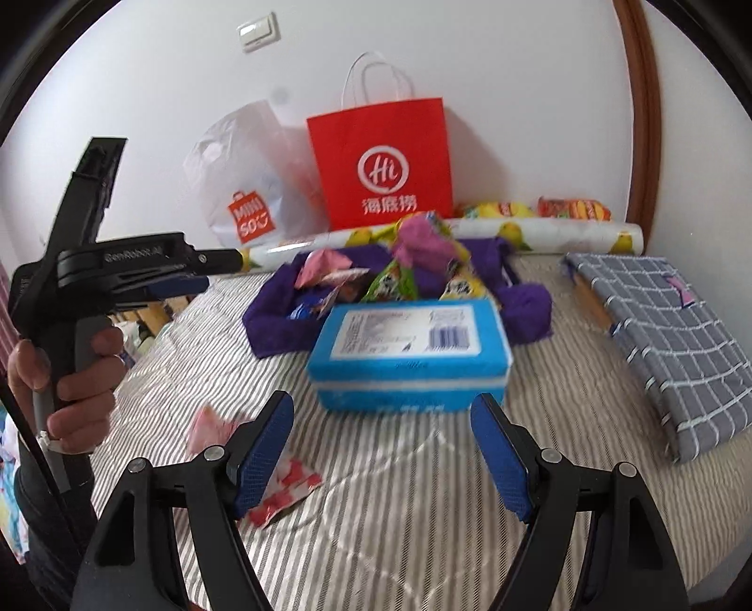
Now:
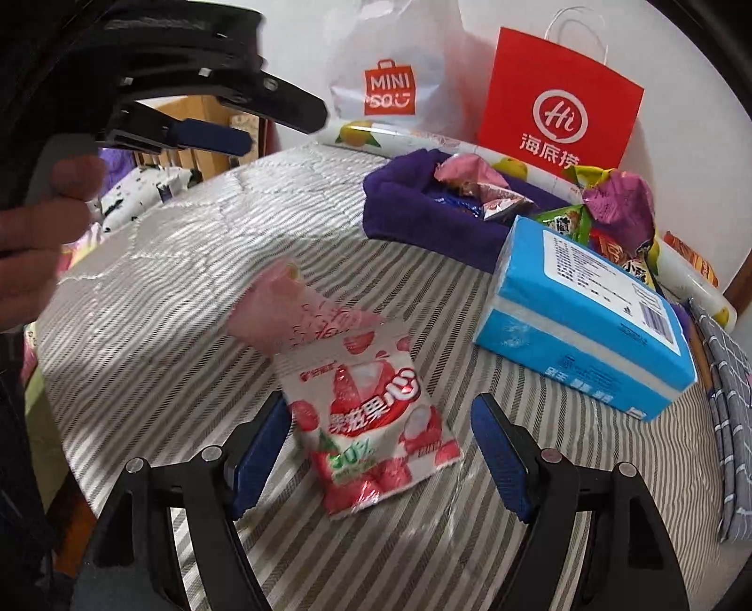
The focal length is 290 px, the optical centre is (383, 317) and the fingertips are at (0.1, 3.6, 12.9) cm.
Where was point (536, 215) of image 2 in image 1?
[370, 282]
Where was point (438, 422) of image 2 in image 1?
[300, 465]
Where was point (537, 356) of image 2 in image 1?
[364, 404]
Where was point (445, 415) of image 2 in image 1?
[312, 460]
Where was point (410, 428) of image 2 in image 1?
[280, 474]
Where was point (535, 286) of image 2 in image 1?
[327, 368]
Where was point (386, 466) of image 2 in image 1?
[277, 495]
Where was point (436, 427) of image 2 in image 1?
[298, 470]
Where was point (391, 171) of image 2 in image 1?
[257, 305]
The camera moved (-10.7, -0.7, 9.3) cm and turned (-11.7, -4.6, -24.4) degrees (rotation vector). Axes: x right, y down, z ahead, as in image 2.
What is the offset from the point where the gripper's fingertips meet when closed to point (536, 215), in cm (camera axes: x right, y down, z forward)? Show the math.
In image 1: (370, 282)
Lens distortion: too large to triangulate
Depth ≈ 25.2 cm
Right of the camera ≈ 15.5 cm
Down from the camera ≈ -10.3 cm
Offset = (right, down, depth) − fingertips = (15.5, -10.3, 25.2) − (0.1, 3.6, 12.9) = (15.4, -13.9, 12.3) cm
Between the fingers? no
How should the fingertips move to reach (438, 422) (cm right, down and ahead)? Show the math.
In image 1: (300, 465)
Lens distortion: too large to triangulate
Depth ≈ 12.8 cm
Right of the camera ≈ 2.6 cm
Down from the camera ≈ 5.0 cm
Offset = (right, down, depth) − fingertips = (2.6, 5.0, 12.8) − (0.1, 3.6, 12.9) = (2.5, 1.4, -0.1) cm
Between the fingers? maybe
